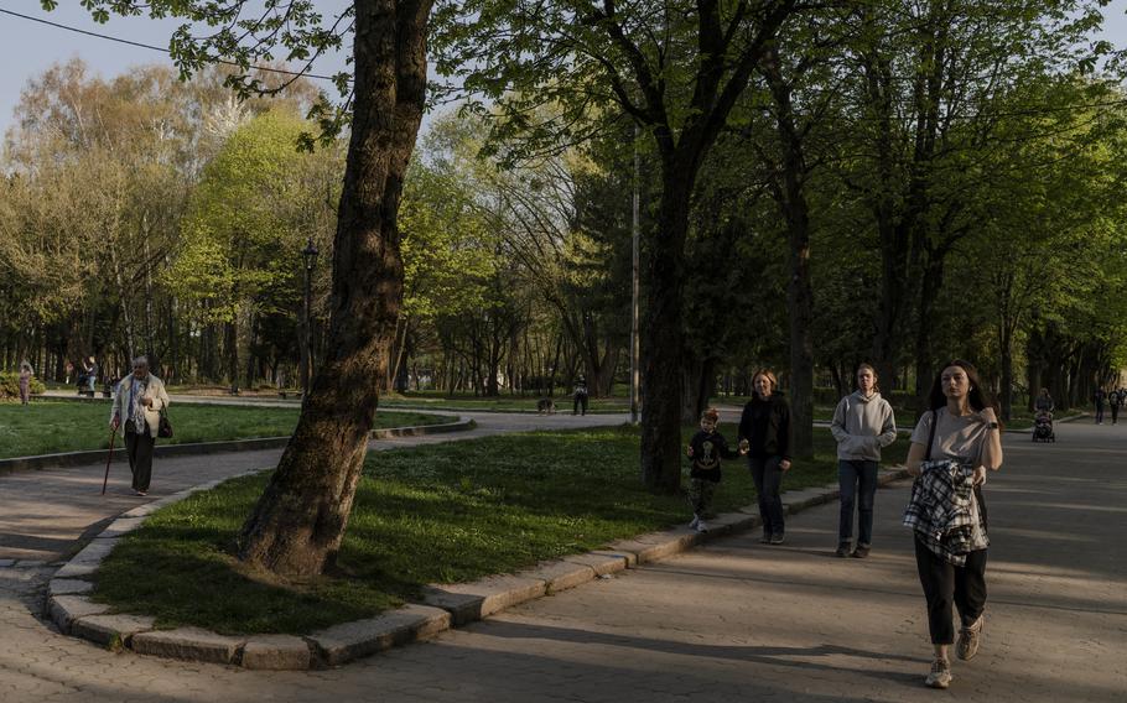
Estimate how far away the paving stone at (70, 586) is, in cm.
667.6
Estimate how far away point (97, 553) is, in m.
7.699
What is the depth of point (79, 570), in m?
7.121
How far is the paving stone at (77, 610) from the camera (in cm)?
619.9
